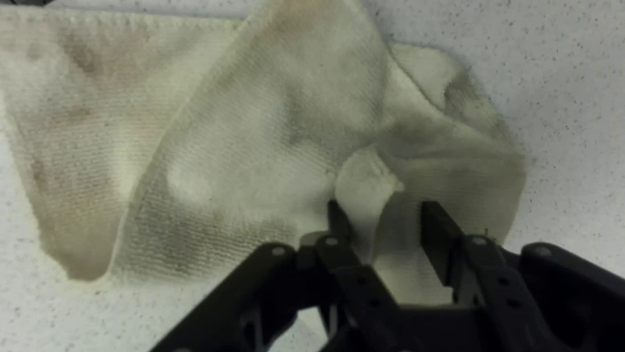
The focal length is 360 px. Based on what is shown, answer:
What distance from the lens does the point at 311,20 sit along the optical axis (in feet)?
0.53

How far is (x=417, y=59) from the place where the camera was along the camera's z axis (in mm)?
180

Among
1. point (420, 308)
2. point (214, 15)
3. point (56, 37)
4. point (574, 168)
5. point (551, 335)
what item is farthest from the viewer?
point (574, 168)

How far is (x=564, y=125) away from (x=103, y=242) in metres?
0.26

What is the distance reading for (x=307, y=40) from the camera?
16.3cm

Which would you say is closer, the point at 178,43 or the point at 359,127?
the point at 178,43

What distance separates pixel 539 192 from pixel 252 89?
0.19 meters

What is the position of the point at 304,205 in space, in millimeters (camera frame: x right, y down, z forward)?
(-4, 14, 176)

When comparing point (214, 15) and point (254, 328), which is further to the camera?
point (214, 15)

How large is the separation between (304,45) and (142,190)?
9.4cm

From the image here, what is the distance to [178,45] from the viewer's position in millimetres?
155

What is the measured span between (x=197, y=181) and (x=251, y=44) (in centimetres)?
6.4

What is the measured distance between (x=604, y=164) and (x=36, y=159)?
0.32 meters

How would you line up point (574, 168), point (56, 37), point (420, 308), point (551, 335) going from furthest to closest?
1. point (574, 168)
2. point (56, 37)
3. point (420, 308)
4. point (551, 335)

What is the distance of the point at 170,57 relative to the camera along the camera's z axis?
0.15m

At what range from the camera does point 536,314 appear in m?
0.08

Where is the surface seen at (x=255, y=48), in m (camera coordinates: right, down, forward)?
(-0.024, -0.055, 0.156)

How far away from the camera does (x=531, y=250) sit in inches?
4.66

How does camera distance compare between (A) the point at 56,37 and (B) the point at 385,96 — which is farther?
(B) the point at 385,96

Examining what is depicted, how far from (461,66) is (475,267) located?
12.2 cm

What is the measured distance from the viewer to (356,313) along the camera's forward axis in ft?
0.28

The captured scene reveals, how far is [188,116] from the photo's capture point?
15.3cm

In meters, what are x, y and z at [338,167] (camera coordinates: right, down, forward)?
(0.013, -0.004, 0.177)
